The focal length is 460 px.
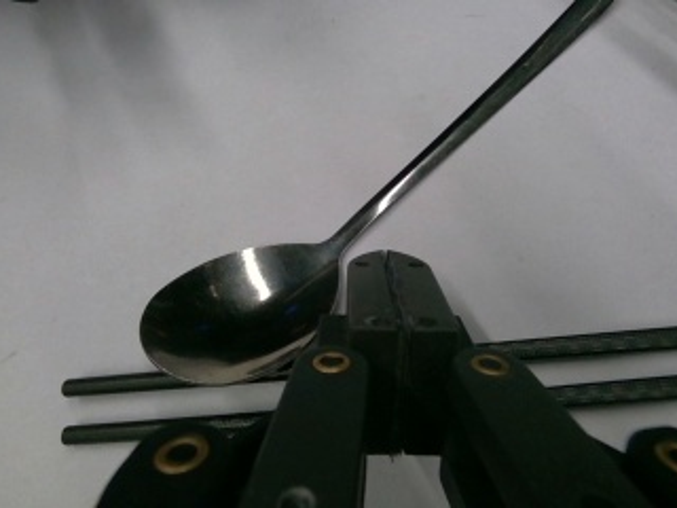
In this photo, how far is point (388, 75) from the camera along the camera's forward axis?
0.504 feet

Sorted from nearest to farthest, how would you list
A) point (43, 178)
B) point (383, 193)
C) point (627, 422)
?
point (627, 422), point (383, 193), point (43, 178)

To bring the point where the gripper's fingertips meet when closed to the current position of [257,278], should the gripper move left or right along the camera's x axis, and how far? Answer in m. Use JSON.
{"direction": "left", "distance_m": 0.029}

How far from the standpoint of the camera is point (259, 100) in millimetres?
156

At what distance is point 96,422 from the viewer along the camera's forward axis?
0.112 metres

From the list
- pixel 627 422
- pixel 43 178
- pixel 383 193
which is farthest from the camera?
pixel 43 178

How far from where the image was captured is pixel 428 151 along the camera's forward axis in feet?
0.449

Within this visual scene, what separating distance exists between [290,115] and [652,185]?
0.107 meters

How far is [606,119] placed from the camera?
5.30 inches

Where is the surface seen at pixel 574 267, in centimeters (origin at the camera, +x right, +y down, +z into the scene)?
(5.9, 0.3, 11.5)

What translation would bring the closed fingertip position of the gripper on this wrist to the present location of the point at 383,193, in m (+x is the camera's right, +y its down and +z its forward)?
(0.004, -0.024, 0.020)

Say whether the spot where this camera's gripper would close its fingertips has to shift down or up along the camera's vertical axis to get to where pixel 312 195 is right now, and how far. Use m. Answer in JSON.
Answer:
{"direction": "up", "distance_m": 0.024}

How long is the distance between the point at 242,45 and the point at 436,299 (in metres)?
0.135

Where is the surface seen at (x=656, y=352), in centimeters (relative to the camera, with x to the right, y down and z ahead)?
(7.2, 2.2, 10.4)

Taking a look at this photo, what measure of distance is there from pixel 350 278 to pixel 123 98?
0.126 meters

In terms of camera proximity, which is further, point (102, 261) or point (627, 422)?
point (102, 261)

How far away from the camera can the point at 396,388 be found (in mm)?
71

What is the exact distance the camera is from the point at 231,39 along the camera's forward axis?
173 mm

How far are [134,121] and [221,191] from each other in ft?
0.158

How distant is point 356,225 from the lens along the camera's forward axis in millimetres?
128

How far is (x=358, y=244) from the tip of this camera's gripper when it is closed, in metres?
0.017

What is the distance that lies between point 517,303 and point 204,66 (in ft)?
0.441

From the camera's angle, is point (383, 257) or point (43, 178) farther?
point (43, 178)

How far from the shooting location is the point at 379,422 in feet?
0.236

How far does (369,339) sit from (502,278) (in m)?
0.058

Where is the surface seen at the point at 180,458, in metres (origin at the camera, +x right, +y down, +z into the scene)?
(-0.018, 0.024, 0.053)

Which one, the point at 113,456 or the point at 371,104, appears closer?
the point at 113,456
